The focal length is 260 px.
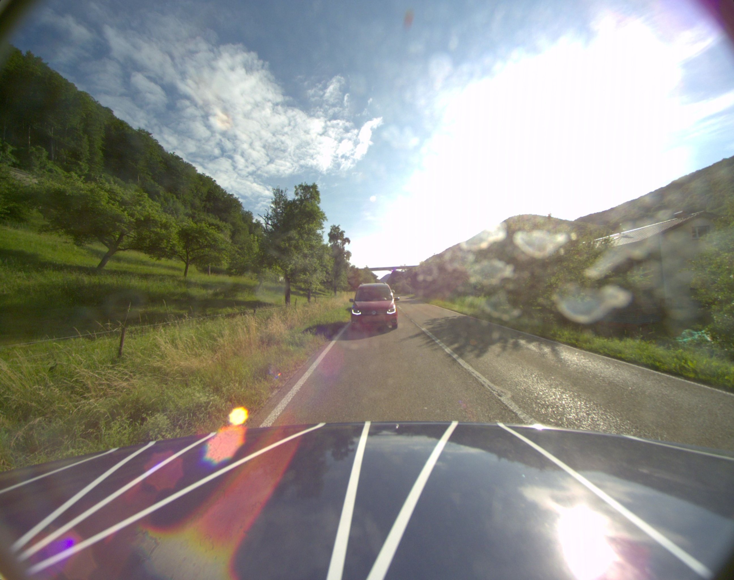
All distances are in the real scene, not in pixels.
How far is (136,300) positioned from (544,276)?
68.4 ft

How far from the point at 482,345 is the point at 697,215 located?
102ft

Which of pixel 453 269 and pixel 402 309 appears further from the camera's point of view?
pixel 453 269

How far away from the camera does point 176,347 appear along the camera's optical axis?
267 inches

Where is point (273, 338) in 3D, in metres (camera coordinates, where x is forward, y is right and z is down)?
(7.51, -2.77, 1.33)

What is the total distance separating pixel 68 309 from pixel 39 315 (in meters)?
1.12

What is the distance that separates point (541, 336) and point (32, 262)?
87.6 feet

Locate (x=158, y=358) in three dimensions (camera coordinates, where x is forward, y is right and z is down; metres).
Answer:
(5.56, -4.53, 1.42)

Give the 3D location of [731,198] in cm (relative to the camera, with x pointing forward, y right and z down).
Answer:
(1409, 1982, -516)

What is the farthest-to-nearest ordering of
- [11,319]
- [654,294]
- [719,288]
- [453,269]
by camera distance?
[453,269] > [654,294] > [11,319] > [719,288]

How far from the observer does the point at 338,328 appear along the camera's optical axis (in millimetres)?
10740

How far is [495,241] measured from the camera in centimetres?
1398

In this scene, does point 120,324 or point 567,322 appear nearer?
point 120,324

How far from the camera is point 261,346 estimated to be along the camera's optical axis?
24.7 feet

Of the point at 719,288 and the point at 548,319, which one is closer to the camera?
the point at 719,288

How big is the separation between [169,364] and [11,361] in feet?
16.4

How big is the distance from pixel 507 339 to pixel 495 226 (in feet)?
38.0

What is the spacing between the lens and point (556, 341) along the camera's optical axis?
7.17 metres

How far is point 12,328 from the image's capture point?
810 cm

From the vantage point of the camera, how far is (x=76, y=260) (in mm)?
20875

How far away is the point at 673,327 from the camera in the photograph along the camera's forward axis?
17.3m

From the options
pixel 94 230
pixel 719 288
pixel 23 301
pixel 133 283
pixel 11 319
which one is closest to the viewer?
pixel 719 288

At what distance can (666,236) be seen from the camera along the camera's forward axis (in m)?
23.0
